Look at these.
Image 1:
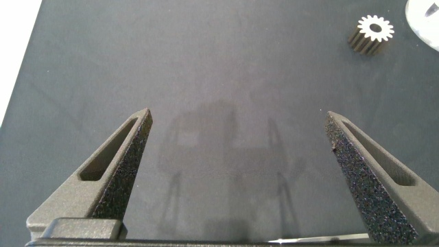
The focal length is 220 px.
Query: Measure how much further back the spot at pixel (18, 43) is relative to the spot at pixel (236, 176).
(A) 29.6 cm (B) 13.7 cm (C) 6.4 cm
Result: (C)
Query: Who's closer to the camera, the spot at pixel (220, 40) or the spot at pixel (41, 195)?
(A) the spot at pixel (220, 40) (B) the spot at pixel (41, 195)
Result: (B)
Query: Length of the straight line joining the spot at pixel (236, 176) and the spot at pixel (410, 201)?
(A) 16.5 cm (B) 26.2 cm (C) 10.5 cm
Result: (A)
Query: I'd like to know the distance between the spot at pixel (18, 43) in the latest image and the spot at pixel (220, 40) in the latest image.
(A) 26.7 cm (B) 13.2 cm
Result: (A)
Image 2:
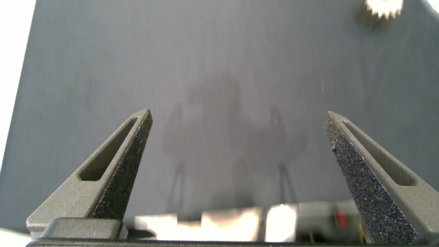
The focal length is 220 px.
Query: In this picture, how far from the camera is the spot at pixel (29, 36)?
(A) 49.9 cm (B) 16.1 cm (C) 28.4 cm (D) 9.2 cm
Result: (C)
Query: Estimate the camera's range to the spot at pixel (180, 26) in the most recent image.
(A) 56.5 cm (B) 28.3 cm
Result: (B)
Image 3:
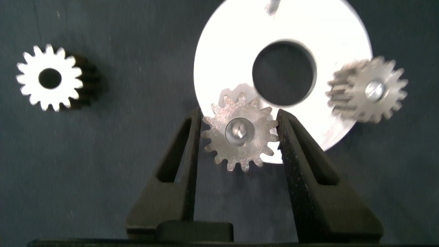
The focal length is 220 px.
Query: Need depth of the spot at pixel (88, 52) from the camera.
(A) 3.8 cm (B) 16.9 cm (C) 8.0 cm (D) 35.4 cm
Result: (B)
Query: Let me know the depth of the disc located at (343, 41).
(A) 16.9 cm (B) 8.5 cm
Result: (A)
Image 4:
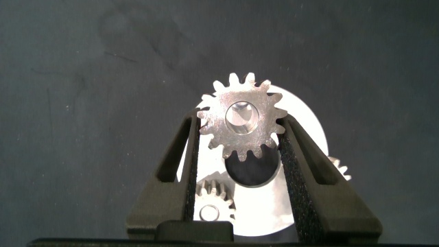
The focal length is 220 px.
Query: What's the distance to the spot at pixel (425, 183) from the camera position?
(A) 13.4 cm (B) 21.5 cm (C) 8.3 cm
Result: (B)
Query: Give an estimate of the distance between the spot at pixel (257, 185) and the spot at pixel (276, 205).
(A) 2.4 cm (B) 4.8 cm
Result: (A)
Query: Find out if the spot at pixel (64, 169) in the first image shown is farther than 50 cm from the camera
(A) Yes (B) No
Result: (B)
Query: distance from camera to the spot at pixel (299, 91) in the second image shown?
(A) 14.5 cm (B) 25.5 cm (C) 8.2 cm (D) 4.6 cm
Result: (B)
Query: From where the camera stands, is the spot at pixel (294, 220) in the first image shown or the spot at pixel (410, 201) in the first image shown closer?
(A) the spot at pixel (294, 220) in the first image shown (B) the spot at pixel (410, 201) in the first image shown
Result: (B)
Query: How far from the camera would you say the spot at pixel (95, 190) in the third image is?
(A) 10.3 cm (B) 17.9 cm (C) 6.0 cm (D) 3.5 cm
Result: (B)
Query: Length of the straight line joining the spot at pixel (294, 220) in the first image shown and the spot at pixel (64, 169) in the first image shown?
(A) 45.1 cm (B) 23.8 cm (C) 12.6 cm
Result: (B)
